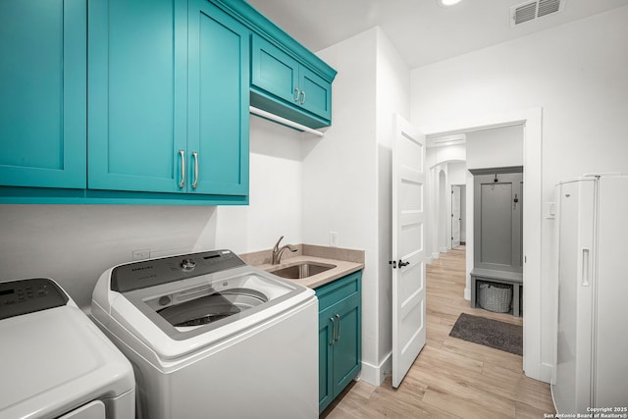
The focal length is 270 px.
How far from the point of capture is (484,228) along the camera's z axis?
3.94 meters

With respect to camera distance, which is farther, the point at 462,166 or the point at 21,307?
the point at 462,166

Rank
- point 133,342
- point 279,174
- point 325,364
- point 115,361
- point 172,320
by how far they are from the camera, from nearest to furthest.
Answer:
point 115,361 < point 133,342 < point 172,320 < point 325,364 < point 279,174

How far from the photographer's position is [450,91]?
2.48 meters

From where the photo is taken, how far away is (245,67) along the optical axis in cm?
158

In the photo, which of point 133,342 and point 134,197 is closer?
point 133,342

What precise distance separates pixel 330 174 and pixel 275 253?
82 centimetres

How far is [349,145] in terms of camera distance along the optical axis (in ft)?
7.29

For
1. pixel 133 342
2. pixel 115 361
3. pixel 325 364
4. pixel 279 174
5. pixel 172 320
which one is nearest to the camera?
pixel 115 361

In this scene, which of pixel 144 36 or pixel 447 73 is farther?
pixel 447 73

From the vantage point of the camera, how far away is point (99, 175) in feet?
3.43

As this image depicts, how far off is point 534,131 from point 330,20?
1.80 metres

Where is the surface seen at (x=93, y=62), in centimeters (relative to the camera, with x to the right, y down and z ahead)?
(-83, -56, 102)

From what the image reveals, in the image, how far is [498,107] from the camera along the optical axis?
228 cm

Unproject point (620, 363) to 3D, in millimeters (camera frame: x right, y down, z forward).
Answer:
(1538, 773, 1350)

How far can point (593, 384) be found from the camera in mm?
1391

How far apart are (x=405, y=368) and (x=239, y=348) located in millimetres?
1798

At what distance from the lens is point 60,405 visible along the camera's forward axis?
1.72 ft

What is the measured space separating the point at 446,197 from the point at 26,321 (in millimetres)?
8668

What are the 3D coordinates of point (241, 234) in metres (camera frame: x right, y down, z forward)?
(-0.54, 0.18, 2.01)

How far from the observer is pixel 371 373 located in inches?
82.0

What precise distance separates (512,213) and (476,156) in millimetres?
931

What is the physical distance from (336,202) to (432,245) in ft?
17.5
